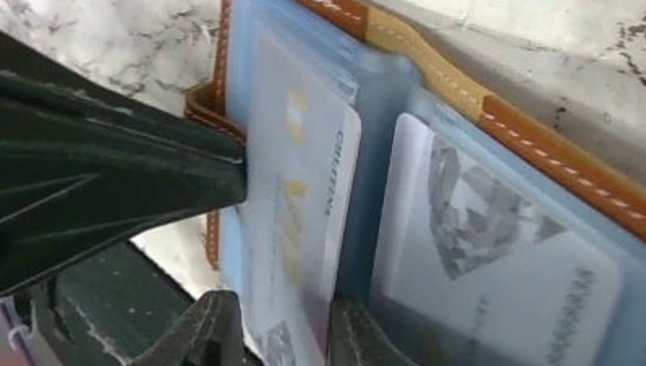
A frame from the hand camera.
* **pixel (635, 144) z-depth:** 11.5 centimeters
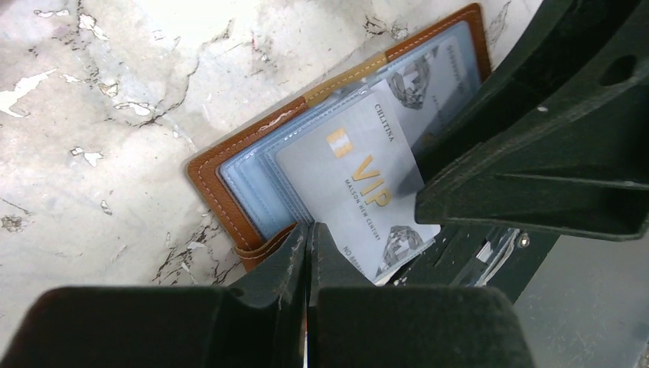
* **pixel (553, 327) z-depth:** 33.2 centimeters
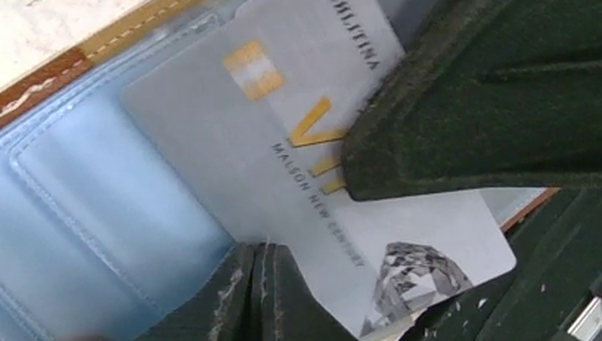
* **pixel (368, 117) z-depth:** 12.7 centimeters
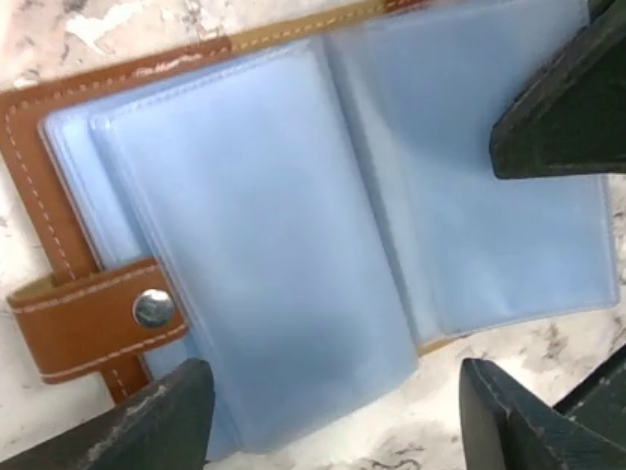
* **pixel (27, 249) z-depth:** 16.0 centimeters
